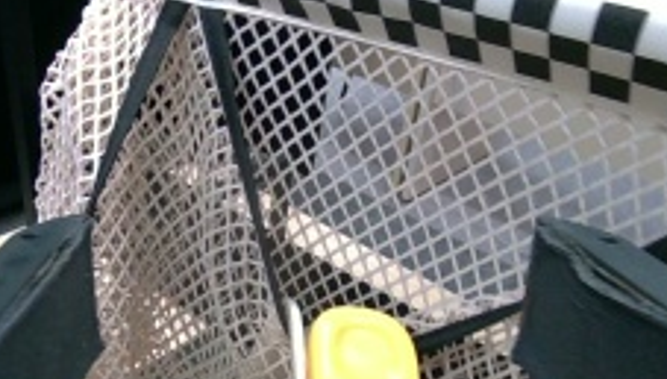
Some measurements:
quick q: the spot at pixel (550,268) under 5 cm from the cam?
No

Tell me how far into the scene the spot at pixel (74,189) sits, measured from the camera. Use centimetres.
18.7 cm

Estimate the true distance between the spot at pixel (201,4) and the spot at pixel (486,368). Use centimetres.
13.0 cm

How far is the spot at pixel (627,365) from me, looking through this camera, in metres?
0.077 m

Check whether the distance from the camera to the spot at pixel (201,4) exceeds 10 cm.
Yes

